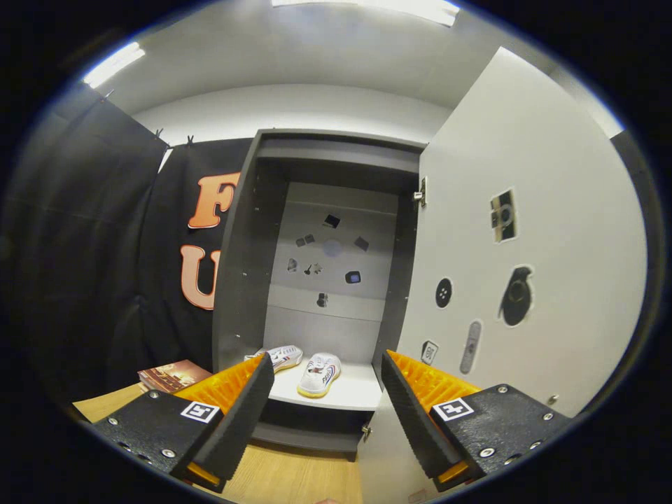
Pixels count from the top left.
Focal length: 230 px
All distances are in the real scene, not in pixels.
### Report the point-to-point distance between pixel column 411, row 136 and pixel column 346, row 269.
119.3 centimeters.

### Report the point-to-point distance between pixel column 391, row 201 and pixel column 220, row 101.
164.5 centimeters.

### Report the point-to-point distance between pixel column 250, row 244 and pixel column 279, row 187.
23.7 centimeters.

